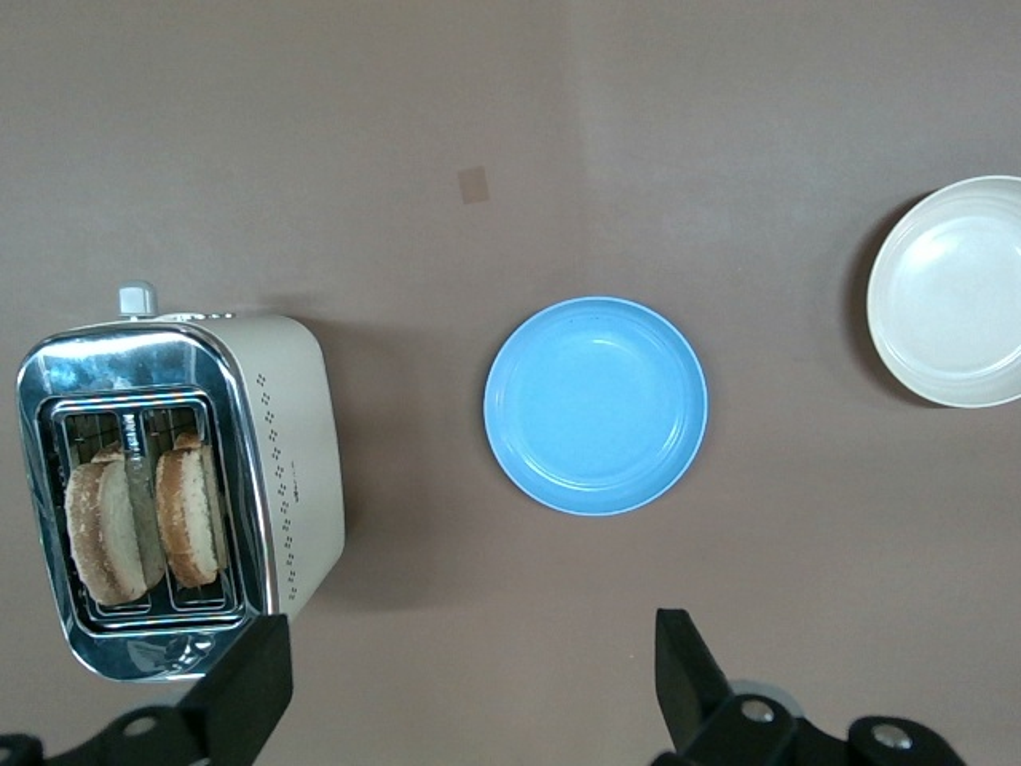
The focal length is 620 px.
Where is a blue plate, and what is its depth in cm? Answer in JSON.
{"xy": [597, 398], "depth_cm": 56.7}
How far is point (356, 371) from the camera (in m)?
0.58
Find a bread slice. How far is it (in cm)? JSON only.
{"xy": [189, 511], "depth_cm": 38.2}
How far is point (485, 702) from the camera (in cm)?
62.6
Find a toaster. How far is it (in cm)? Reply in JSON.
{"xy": [136, 382], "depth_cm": 39.3}
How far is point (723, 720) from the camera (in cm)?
10.3
